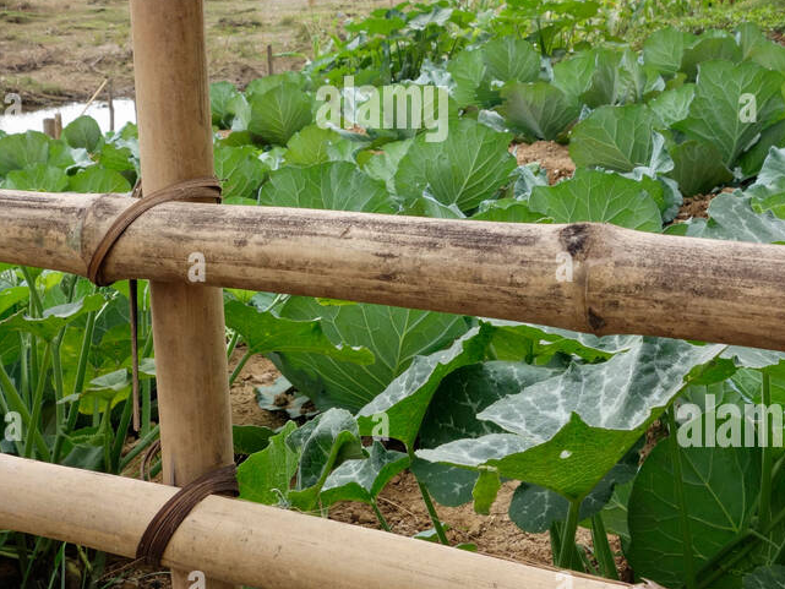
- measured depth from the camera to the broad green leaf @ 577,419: 0.993 metres
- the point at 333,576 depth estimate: 1.057 metres
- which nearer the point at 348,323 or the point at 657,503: the point at 657,503
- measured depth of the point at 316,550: 1.068 metres
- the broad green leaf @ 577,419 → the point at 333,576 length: 0.232 metres
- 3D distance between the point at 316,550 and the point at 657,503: 0.316 metres
